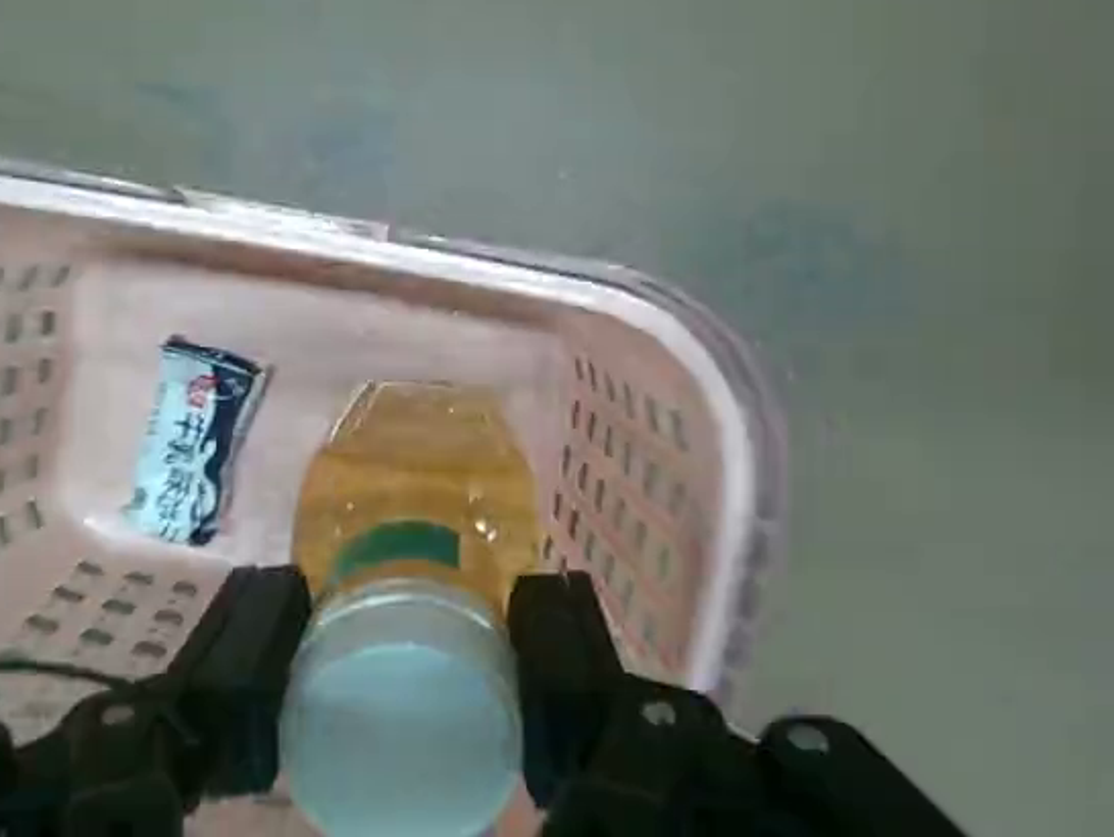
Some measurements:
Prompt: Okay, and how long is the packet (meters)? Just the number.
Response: 0.091

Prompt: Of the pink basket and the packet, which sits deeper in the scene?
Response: packet

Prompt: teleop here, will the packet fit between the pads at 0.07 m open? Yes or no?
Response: Yes

